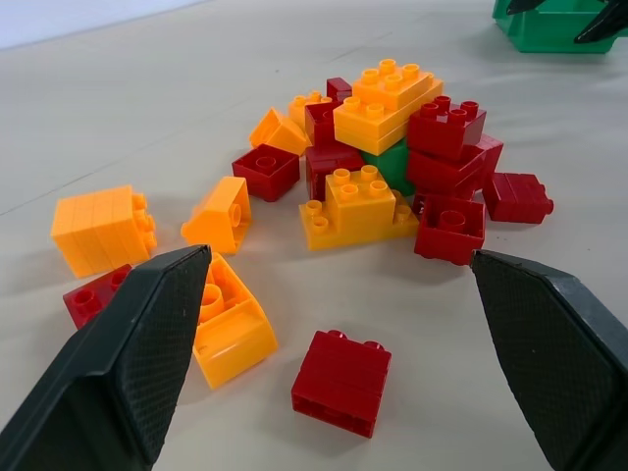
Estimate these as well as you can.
The green block located at x=394, y=164 is how far from the spot at pixel x=113, y=301?
[1] 12 in
[2] 7 in
Answer: [2]
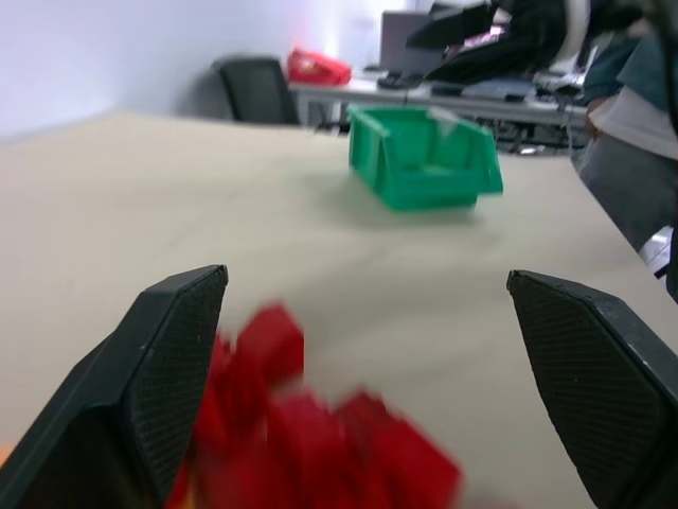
The spot at pixel x=570, y=286 is how far from the spot at pixel x=310, y=439?
[1] 2 in
[2] 3 in
[3] 4 in
[4] 6 in
Answer: [3]
